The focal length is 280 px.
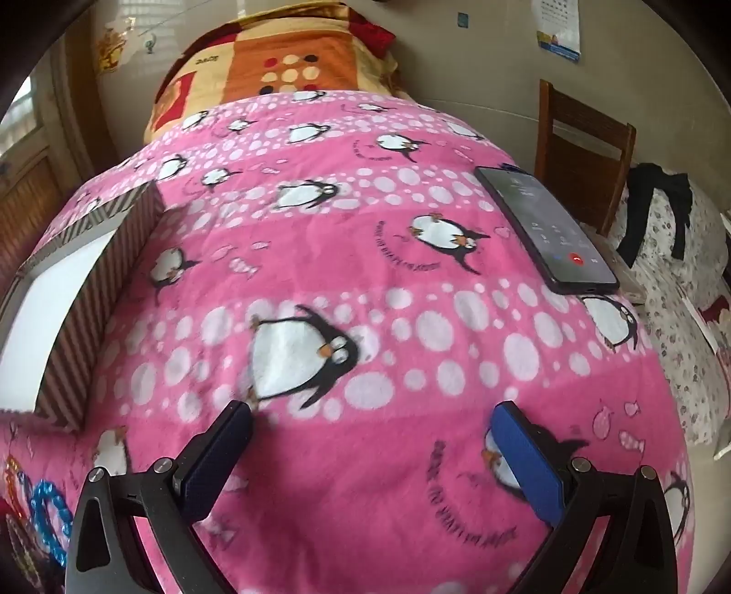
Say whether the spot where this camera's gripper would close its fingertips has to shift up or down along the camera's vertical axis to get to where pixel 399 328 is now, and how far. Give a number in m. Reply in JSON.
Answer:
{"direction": "up", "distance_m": 0.034}

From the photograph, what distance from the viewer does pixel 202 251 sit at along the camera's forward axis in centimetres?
17.0

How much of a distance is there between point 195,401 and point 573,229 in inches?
11.11

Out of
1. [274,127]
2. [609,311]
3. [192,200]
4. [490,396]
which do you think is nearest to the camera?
[490,396]

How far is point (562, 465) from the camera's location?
6.2 centimetres

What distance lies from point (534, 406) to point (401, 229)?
131 mm

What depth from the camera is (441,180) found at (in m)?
0.214

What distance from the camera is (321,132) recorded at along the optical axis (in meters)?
0.267

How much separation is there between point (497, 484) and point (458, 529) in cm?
2.3

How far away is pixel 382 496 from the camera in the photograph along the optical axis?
0.088 m

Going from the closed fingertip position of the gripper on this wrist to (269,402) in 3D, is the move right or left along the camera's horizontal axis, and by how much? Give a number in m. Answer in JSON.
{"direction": "left", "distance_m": 0.042}

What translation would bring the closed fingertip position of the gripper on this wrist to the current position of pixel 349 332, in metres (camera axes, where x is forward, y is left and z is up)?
(0.001, 0.010, 0.033)

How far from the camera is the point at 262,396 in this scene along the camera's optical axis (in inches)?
4.38

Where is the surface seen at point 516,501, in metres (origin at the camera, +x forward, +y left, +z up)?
(0.082, -0.058, -0.069)

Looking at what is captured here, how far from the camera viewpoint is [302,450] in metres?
0.098

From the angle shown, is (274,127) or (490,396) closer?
(490,396)

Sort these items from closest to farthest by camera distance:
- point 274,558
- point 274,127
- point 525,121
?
1. point 274,558
2. point 274,127
3. point 525,121

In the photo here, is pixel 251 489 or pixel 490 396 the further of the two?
pixel 490 396

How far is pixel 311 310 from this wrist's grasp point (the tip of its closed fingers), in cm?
5.3

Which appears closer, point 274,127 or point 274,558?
point 274,558

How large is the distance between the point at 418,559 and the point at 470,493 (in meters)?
0.032

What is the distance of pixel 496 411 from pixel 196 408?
128mm

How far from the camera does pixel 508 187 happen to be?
0.208 m

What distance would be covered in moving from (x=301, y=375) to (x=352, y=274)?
0.063 m

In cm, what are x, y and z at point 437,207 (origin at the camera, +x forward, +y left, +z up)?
(19.2, -5.1, 8.6)

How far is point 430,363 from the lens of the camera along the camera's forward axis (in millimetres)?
120

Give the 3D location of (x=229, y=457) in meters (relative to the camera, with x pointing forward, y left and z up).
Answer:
(0.084, 0.050, -0.048)
